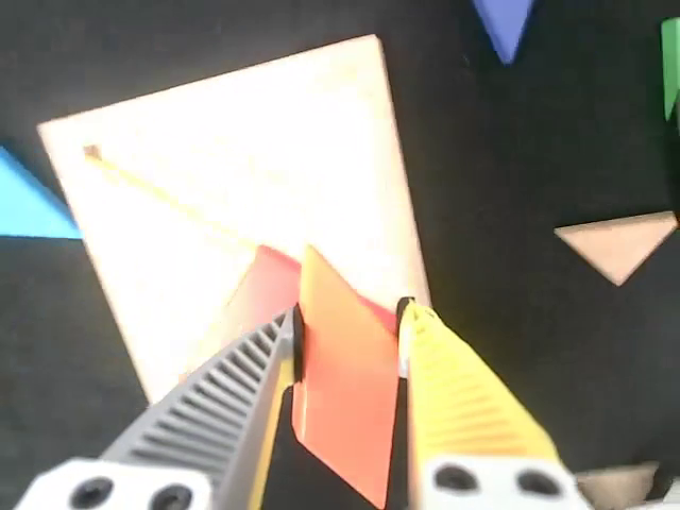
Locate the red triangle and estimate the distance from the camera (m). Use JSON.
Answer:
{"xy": [267, 282], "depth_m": 0.183}

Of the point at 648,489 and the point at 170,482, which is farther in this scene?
the point at 648,489

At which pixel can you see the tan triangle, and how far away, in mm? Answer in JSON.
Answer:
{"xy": [615, 242], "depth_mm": 187}

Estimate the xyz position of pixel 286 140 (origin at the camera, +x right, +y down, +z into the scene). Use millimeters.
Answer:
(-15, -39, 174)

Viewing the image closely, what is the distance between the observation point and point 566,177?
0.596ft

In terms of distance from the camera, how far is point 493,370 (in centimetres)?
20.7

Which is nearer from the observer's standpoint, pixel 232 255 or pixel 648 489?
pixel 232 255

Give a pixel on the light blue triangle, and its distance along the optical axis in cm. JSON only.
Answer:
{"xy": [27, 201], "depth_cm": 17.8}

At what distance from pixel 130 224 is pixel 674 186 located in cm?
20.6

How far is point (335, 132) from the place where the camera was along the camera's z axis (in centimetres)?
17.3

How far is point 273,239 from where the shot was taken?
0.185 meters

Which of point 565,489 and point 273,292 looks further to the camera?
point 273,292

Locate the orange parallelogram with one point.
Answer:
(345,414)

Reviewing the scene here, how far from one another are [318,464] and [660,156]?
0.188 m

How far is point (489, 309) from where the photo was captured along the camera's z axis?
0.648 ft

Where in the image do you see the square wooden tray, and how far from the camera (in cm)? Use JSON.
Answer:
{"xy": [244, 159], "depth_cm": 17.6}

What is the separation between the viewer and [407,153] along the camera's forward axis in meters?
0.177

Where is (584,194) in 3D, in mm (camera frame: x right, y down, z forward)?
(97, -20, 184)

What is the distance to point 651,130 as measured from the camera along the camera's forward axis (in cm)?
17.7

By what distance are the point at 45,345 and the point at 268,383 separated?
138 millimetres

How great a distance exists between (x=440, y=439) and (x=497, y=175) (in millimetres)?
122

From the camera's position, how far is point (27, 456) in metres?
0.210
